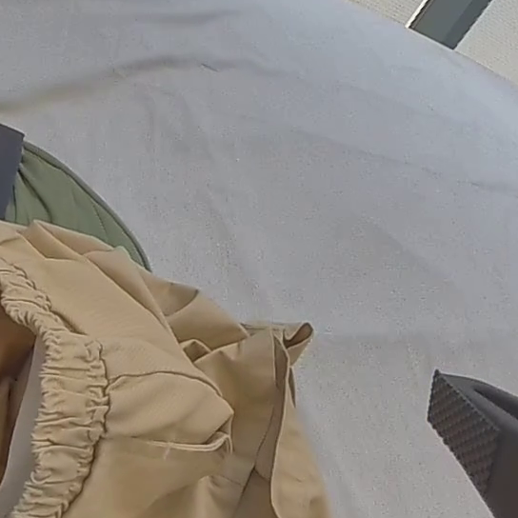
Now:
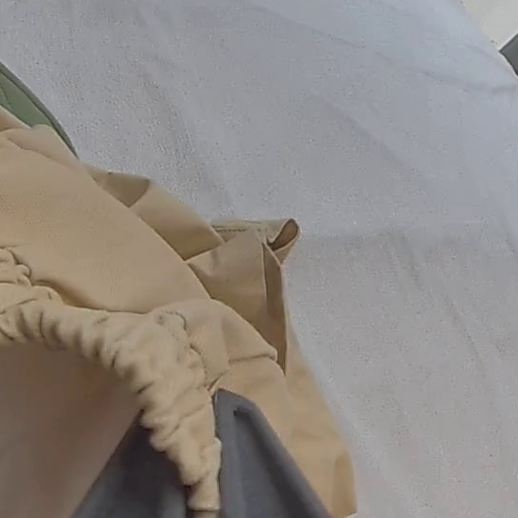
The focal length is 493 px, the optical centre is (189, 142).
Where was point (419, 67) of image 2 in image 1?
[468, 177]
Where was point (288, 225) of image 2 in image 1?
[304, 327]
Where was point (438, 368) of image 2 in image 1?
[441, 453]
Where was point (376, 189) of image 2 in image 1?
[403, 297]
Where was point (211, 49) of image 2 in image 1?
[265, 177]
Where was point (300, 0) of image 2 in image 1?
[353, 122]
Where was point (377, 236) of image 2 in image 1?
[397, 338]
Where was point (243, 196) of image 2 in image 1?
[280, 301]
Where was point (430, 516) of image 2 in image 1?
out of view
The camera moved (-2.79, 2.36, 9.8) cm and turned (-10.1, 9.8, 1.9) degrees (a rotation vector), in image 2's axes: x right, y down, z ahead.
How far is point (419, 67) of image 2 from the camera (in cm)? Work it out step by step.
Same point in image 1: (468, 177)
Lens distortion: too large to triangulate
Depth by eye: about 72.0 cm
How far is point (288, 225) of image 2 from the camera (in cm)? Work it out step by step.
Same point in image 1: (304, 327)
Lens distortion: too large to triangulate
Depth by eye: about 26.0 cm
